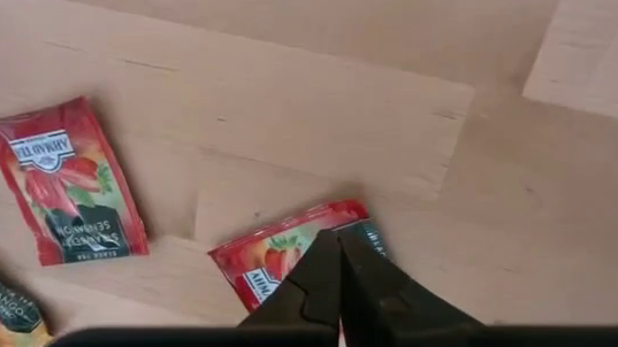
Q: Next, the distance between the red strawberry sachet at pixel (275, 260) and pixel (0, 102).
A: About 0.143 meters
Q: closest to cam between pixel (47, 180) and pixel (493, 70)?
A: Pixel (493, 70)
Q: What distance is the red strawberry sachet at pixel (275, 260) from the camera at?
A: About 0.165 meters
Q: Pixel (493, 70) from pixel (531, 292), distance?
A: About 0.093 meters
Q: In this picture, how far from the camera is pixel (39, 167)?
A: About 0.170 meters
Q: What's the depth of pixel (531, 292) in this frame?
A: About 0.153 meters
